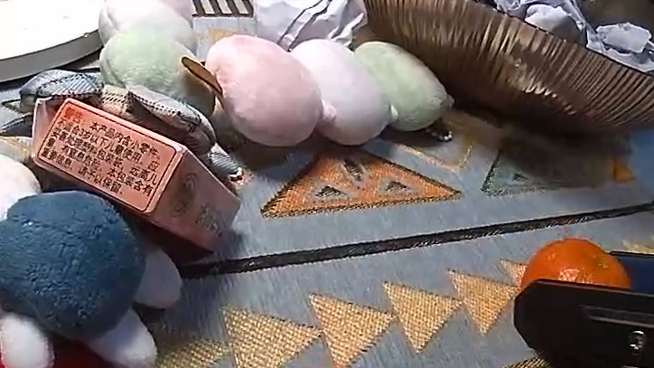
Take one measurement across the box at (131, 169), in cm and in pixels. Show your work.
True span ≈ 1.9 cm
Edges: (115, 201), (152, 131)
Span in pixels = √((152 - 115)² + (201 - 131)²) = 79 px
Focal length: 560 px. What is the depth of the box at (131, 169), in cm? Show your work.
Depth = focal length · true span / span in pixels = 560 · 1.9 / 79 = 13.5 cm
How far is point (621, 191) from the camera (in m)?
0.267
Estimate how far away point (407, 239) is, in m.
0.201
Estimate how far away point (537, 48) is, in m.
0.200
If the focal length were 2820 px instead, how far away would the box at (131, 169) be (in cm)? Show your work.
Depth = focal length · true span / span in pixels = 2820 · 1.9 / 79 = 67.8 cm
